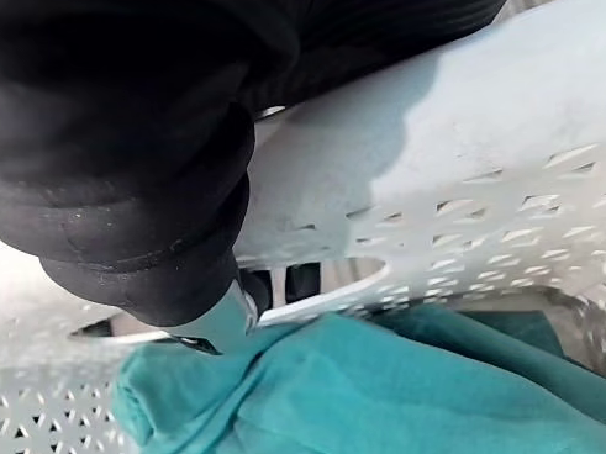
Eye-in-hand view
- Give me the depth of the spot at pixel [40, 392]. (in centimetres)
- about 18 cm
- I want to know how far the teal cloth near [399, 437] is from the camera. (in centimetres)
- about 15 cm
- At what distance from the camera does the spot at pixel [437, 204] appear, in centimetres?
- about 9 cm
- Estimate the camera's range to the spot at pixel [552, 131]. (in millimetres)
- about 80 mm
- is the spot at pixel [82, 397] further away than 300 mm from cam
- no
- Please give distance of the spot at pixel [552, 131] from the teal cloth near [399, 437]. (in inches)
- about 5 in
